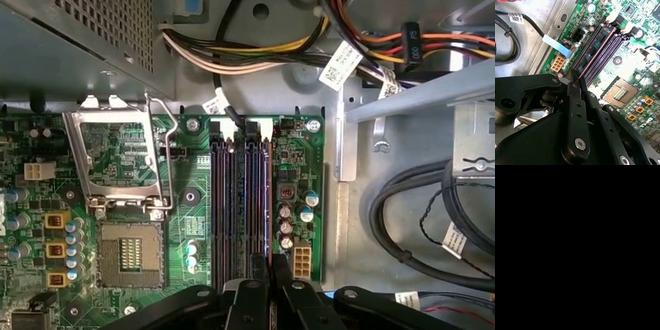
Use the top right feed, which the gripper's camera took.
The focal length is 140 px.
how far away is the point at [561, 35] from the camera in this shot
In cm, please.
15.9 cm
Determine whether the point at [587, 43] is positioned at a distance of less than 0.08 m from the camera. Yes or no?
No
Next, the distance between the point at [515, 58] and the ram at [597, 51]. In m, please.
0.106 m
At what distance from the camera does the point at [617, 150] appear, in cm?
6.8 cm
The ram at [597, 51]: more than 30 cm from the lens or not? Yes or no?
No
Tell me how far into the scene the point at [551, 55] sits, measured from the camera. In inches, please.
6.7 in
